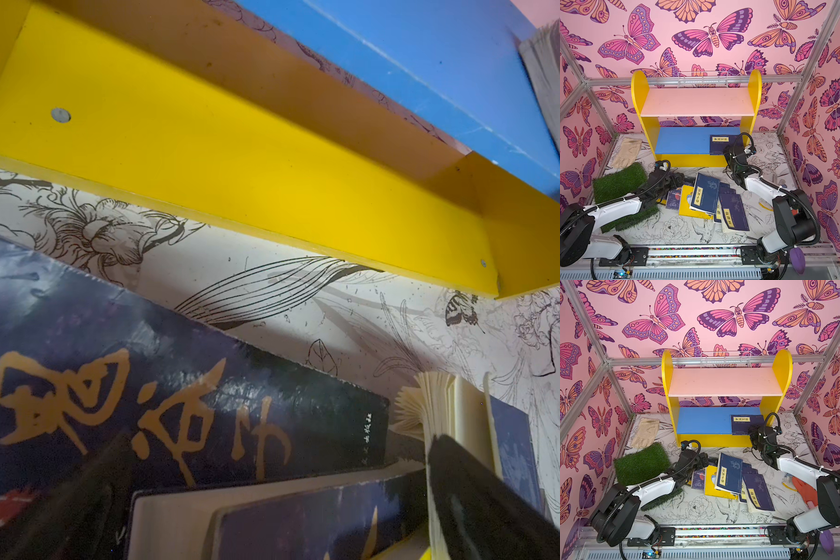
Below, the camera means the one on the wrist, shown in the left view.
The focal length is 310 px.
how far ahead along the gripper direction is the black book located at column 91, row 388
2.2 centimetres

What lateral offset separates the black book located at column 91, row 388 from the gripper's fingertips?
Left: 6.5 centimetres

